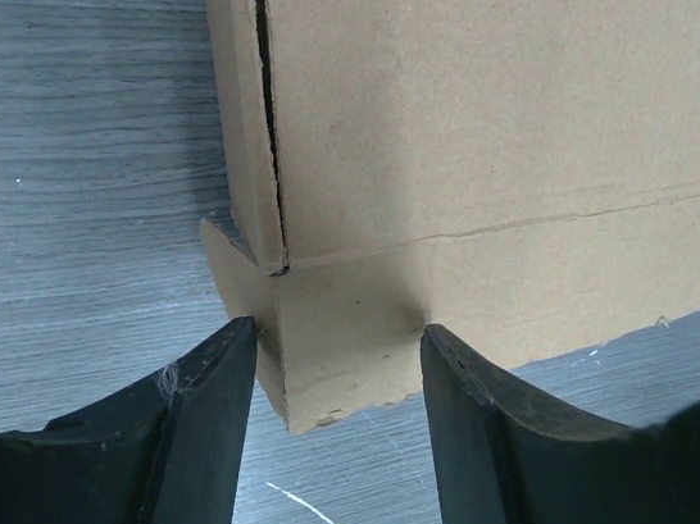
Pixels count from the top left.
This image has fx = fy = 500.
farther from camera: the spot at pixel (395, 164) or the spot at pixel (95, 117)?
spot at pixel (95, 117)

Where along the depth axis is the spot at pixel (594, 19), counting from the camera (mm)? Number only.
128

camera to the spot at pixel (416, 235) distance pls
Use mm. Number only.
132

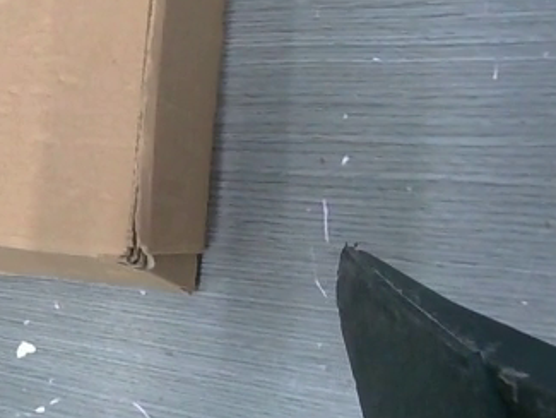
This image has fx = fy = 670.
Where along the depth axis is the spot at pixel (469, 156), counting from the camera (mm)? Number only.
262

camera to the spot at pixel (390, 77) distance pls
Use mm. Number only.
271

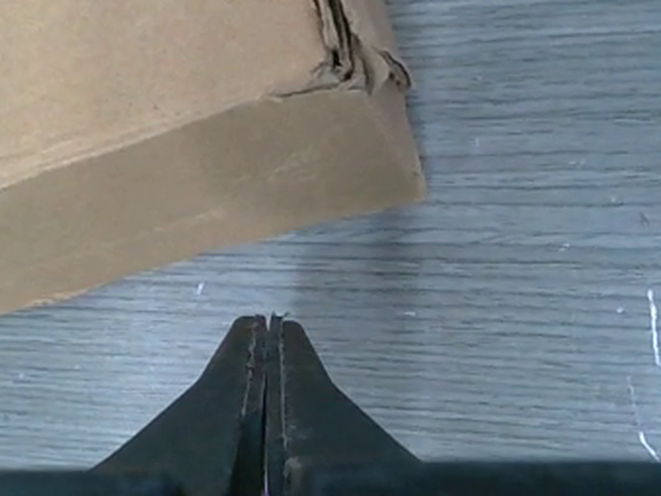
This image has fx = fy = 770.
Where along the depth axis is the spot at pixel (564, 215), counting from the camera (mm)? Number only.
173

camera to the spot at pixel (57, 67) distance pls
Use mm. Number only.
128

